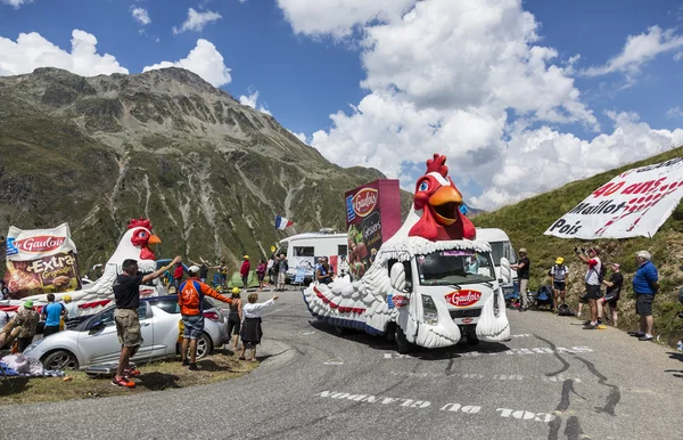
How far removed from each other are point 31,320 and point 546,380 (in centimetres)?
1054

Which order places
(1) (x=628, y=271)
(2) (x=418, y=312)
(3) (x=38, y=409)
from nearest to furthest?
(3) (x=38, y=409) < (2) (x=418, y=312) < (1) (x=628, y=271)

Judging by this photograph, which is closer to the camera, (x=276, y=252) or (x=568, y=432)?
(x=568, y=432)

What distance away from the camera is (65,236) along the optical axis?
15.2 metres

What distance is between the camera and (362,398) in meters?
6.94

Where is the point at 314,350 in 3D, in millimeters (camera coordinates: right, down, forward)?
(-629, 3066, 11305)

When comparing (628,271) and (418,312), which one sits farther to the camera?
(628,271)

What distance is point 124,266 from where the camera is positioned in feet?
25.1

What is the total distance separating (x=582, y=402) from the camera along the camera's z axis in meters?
6.33

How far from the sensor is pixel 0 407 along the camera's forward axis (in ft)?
20.9

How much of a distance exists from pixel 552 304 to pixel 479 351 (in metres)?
7.25

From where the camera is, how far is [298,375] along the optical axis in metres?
8.65

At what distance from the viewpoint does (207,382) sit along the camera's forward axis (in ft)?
28.0

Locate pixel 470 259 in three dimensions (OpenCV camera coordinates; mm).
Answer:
(2785, 847, 10359)

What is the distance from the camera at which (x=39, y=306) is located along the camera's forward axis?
13.3 m

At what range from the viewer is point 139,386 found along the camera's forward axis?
25.6ft

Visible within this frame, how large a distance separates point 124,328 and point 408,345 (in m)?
5.53

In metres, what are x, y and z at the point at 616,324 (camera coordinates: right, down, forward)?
(7.12, 2.70, 12.45)

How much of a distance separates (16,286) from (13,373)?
7316 millimetres

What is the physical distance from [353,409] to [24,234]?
13.2 m

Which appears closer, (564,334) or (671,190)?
(564,334)

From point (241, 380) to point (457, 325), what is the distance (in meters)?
4.27

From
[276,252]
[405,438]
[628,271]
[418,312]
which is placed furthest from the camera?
[276,252]
